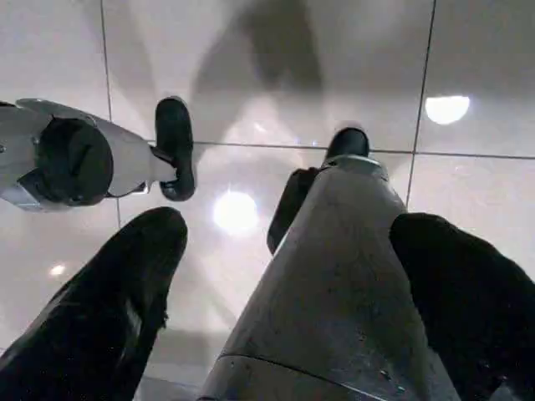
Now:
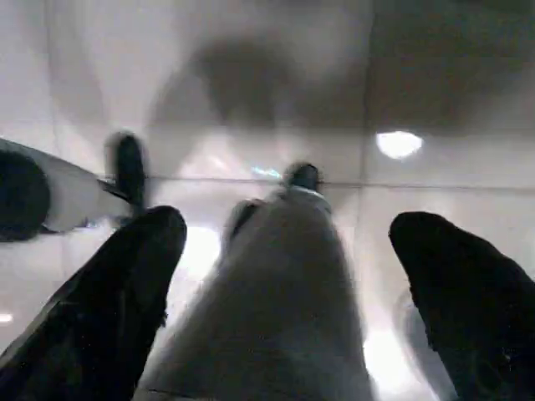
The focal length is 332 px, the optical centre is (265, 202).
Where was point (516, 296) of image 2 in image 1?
on the gripper
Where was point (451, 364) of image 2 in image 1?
on the gripper
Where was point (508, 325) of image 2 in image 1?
on the gripper
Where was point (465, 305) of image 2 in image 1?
on the gripper
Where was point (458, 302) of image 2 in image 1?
on the gripper
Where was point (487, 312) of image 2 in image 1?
on the gripper
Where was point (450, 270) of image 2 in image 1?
on the gripper
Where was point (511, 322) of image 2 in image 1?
on the gripper
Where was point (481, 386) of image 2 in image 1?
on the gripper
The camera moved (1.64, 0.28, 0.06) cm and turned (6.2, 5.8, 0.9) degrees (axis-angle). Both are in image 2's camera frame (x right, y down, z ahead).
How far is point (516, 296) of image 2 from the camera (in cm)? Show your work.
Match in image 1: it moves with the camera, so can't triangulate
Depth by eye ~ 6.4 cm
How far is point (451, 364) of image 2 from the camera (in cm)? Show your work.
Match in image 1: it moves with the camera, so can't triangulate
Depth by eye ~ 7.6 cm
